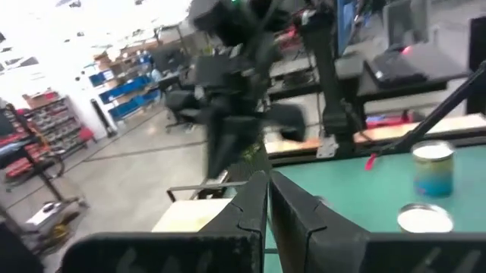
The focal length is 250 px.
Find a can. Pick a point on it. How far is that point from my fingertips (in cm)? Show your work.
Where the fingertips would meet: pixel (268, 181), depth ≈ 11.0 cm
Can: pixel (433, 152), depth ≈ 48.8 cm
Forward = object depth - fingertip depth = 48.8 - 11.0 = 37.8 cm
Right of the fingertips ≈ 36.7 cm
Down from the fingertips ≈ 0.7 cm
Total distance = √(forward² + right² + down²) = √(37.8² + 36.7² + 0.7²) = 52.7 cm
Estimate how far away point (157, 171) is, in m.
3.27
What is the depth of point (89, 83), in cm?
531.2
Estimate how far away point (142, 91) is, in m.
5.81
